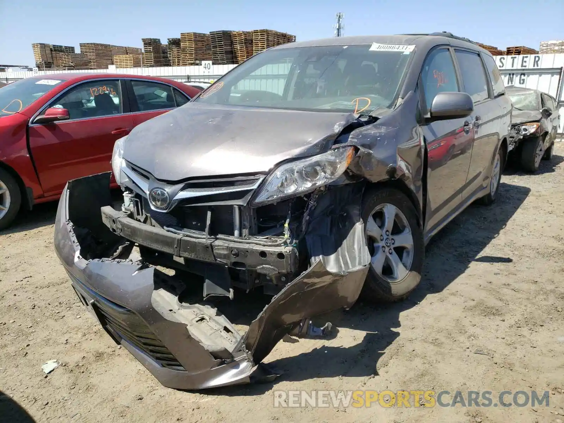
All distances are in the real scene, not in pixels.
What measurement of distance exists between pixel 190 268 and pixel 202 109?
1304mm

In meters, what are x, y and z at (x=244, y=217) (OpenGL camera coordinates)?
(-0.21, -0.03, -2.36)

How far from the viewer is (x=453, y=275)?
3760mm

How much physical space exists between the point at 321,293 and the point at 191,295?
1.27 meters

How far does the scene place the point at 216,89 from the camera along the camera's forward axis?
3.88 metres

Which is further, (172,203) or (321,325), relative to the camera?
(321,325)

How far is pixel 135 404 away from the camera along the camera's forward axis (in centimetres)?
227

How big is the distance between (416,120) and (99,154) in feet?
12.8

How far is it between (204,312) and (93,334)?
0.87 m

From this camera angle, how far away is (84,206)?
3.22 metres

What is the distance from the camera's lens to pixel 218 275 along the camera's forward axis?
2.55 metres

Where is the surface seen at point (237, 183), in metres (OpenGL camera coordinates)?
(-0.25, 0.16, -2.39)

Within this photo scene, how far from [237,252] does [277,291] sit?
1.26 feet

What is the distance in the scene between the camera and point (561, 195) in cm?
656

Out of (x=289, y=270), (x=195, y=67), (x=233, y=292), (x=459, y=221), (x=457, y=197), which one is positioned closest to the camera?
(x=289, y=270)

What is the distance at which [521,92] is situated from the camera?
8.66 meters

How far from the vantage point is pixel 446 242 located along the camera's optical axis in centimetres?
454

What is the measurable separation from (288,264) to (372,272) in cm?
85

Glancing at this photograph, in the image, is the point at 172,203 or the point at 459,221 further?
the point at 459,221

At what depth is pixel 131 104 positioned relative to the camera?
18.9 feet

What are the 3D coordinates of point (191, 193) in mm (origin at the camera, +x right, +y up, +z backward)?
(-507, 102, -2439)

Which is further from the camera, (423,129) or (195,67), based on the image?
(195,67)

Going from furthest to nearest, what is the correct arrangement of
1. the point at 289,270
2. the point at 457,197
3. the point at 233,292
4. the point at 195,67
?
1. the point at 195,67
2. the point at 457,197
3. the point at 233,292
4. the point at 289,270
